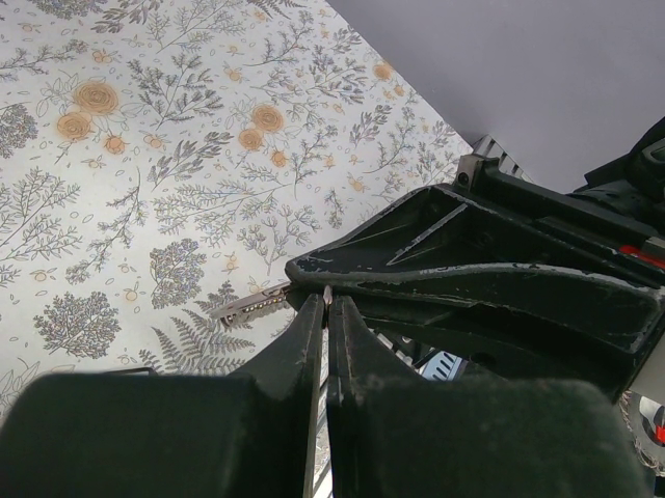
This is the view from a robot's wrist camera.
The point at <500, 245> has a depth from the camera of 0.156m.
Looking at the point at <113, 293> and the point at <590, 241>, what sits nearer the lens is the point at <590, 241>.
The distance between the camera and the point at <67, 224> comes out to 0.359m.
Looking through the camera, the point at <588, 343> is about 0.139m away.
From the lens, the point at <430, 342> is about 0.158m away.
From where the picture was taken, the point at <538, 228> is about 0.150m away.
